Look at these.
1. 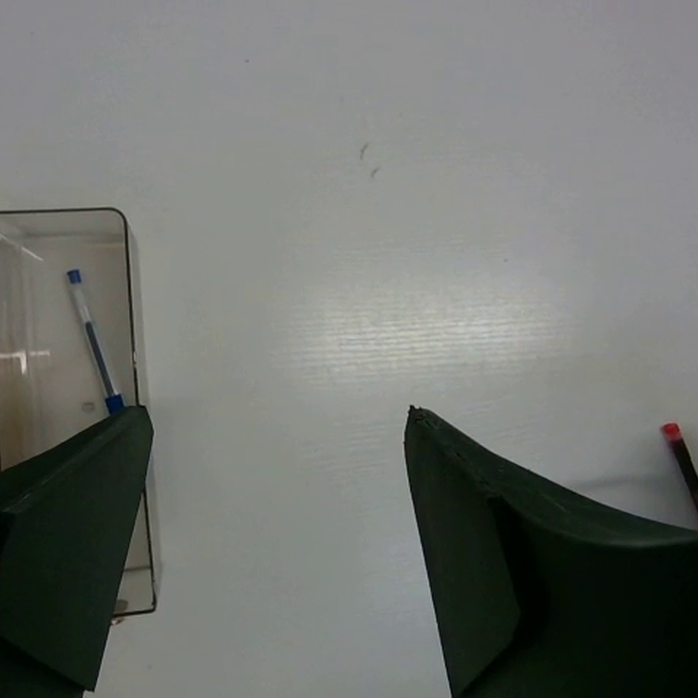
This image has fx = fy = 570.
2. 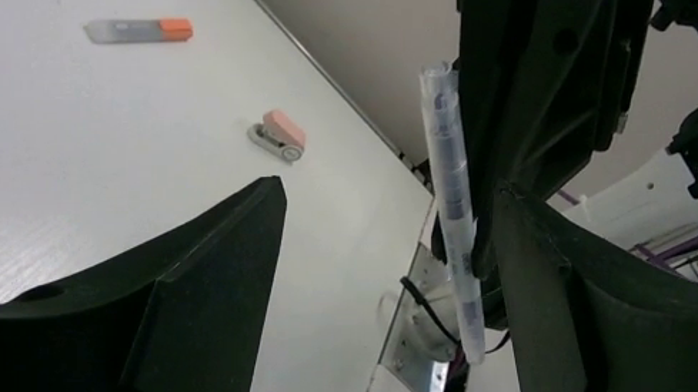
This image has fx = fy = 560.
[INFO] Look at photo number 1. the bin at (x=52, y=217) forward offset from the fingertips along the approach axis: 0.221m
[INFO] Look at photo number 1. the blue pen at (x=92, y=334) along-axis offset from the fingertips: 0.161m
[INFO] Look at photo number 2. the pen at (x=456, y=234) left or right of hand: right
